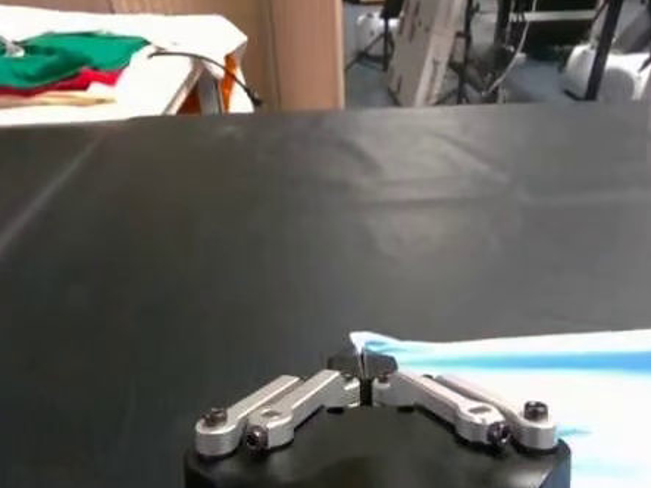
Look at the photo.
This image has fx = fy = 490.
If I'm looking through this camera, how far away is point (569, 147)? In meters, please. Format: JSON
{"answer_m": 0.409}
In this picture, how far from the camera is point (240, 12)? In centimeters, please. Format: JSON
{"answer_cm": 165.8}
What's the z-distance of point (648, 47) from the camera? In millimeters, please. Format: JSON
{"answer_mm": 2605}
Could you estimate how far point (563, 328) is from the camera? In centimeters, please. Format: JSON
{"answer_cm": 24.4}
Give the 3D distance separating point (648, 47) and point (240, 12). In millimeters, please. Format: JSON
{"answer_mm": 2314}
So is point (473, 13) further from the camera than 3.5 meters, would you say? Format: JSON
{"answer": false}
